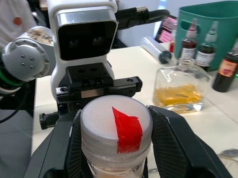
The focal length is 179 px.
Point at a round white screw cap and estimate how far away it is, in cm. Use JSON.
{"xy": [115, 120], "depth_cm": 8.7}
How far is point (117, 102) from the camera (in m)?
0.10
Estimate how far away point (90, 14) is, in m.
0.11
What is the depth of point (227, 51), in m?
0.48
